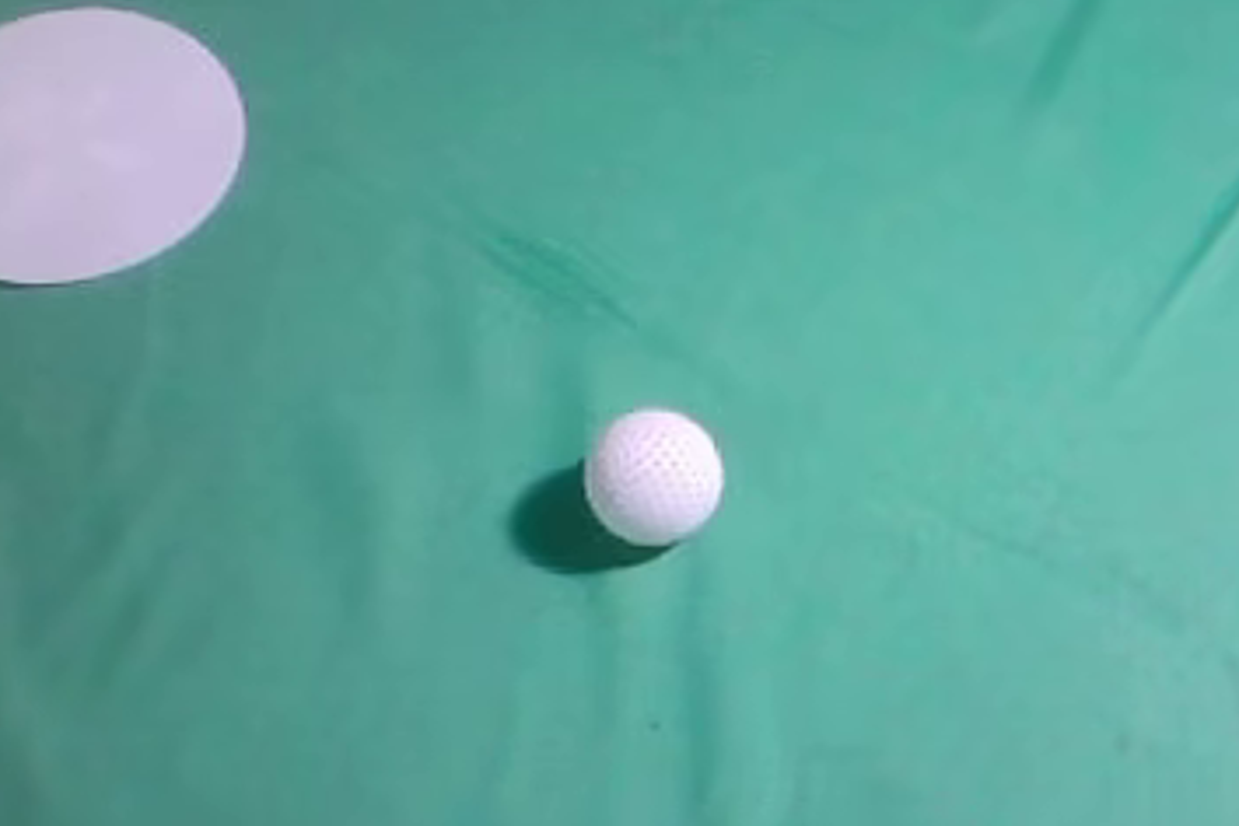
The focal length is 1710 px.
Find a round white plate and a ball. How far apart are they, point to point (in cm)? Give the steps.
Round white plate: pixel (68, 141), depth ~ 62.0 cm
Ball: pixel (652, 470), depth ~ 49.4 cm
Difference in the image plane ~ 25.3 cm
Depth difference = 62.0 - 49.4 = 12.6 cm
Distance = sqrt(difference in the image plane**2 + depth difference**2) = sqrt(25.3**2 + 12.6**2) = 28.3 cm
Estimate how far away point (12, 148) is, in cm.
61.8
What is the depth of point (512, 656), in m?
0.504
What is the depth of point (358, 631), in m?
0.512
